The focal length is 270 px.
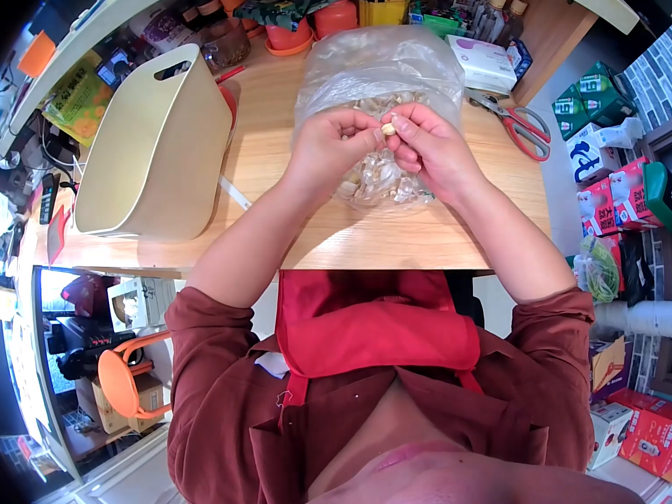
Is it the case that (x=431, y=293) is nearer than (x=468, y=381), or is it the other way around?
(x=468, y=381)

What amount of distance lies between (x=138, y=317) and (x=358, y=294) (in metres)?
0.975

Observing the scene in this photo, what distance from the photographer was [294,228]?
29.6 cm

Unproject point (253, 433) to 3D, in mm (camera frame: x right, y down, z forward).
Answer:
(-57, 114, 140)

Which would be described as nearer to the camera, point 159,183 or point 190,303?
point 159,183

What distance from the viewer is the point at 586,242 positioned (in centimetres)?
78.2

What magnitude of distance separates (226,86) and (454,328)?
531mm

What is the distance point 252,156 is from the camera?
1.218ft

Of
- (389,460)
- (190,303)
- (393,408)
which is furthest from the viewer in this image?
(190,303)

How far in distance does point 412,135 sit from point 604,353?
123.7cm

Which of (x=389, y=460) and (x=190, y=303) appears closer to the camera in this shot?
(x=389, y=460)

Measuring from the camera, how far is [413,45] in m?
0.265

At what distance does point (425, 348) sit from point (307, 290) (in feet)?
1.191

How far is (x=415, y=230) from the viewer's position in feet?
1.093

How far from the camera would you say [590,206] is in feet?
2.962

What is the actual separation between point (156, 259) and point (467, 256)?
46.2 centimetres

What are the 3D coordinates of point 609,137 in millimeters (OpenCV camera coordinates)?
(1250, -570, 680)

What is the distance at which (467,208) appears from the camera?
0.261 metres

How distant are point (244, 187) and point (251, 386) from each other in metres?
0.261

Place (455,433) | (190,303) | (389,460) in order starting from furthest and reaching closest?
(190,303)
(455,433)
(389,460)

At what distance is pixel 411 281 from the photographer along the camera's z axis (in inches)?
23.84

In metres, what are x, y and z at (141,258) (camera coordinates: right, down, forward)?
(-0.331, 0.008, 0.372)

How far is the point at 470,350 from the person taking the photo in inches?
9.42
